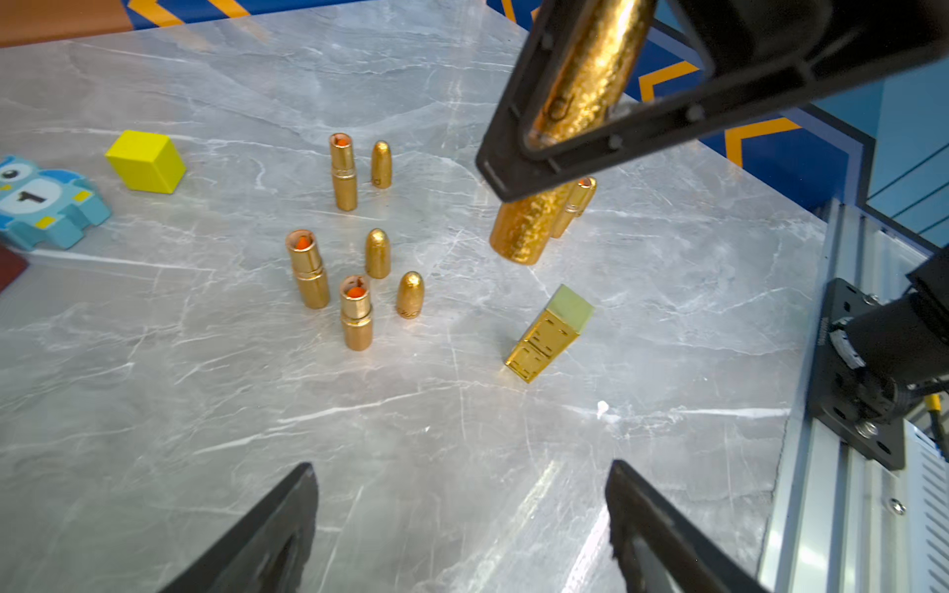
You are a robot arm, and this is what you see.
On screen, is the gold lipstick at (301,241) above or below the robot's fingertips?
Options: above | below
above
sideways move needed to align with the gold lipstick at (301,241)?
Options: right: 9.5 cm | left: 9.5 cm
left: 9.5 cm
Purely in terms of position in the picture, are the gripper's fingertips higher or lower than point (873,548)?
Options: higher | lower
higher
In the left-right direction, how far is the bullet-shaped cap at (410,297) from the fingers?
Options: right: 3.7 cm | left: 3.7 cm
left: 3.7 cm
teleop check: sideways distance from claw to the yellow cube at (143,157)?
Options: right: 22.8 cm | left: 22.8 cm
left: 22.8 cm
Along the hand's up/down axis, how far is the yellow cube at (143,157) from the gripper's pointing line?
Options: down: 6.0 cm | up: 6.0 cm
up: 6.0 cm
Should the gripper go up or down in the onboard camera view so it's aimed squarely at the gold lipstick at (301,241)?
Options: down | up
up
